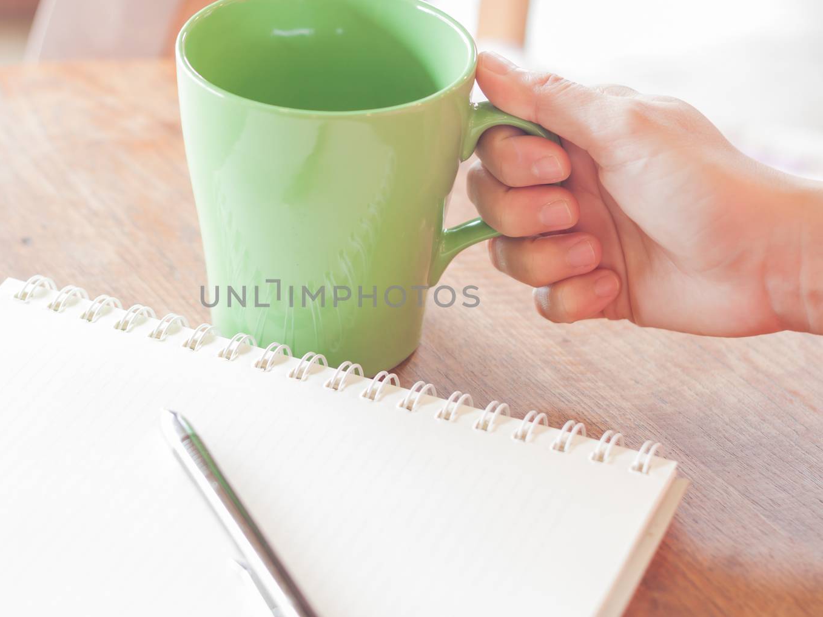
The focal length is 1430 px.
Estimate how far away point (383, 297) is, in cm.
43.4
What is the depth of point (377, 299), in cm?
43.4
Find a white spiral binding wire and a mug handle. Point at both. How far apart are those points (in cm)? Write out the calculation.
White spiral binding wire: pixel (339, 376), depth ~ 42.0 cm
Mug handle: pixel (478, 225), depth ~ 46.0 cm
Difference in the image plane ~ 6.4 cm
Depth difference = 46.0 - 42.0 = 4.0 cm
Total distance = sqrt(difference in the image plane**2 + depth difference**2) = sqrt(6.4**2 + 4.0**2) = 7.5 cm
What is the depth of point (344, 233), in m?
0.41
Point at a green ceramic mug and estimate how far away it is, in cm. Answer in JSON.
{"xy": [330, 163], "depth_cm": 39.7}
